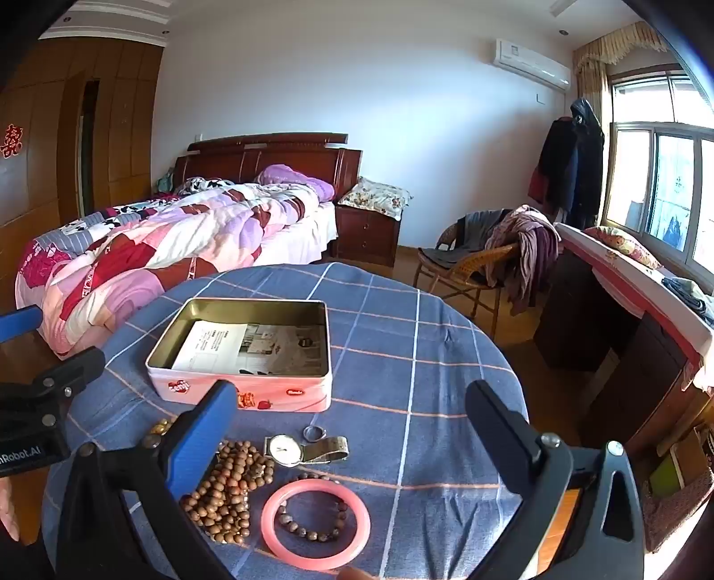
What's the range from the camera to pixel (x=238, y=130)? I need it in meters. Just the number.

2.23

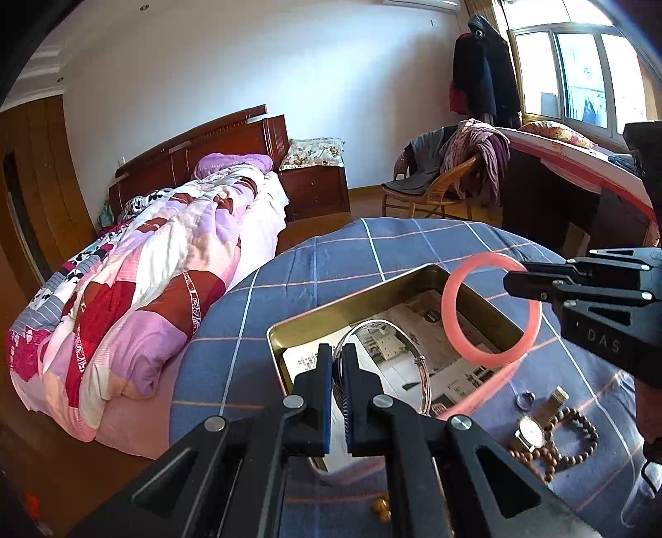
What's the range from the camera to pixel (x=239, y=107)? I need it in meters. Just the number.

1.78

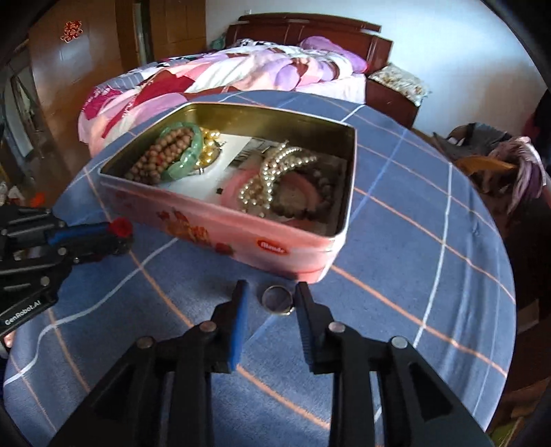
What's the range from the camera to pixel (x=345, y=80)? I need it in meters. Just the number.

1.14

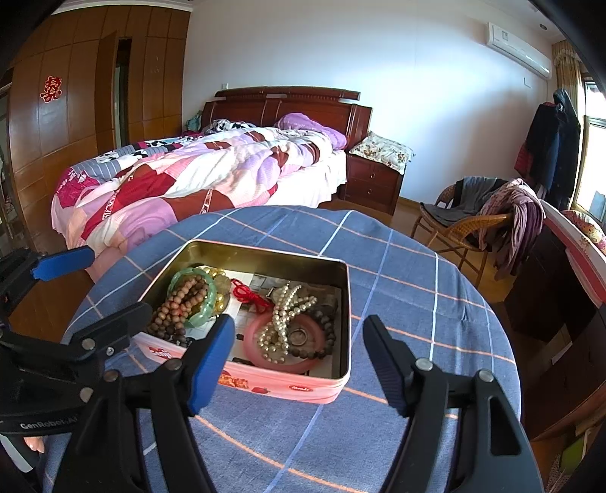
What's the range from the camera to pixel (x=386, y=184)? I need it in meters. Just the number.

1.85

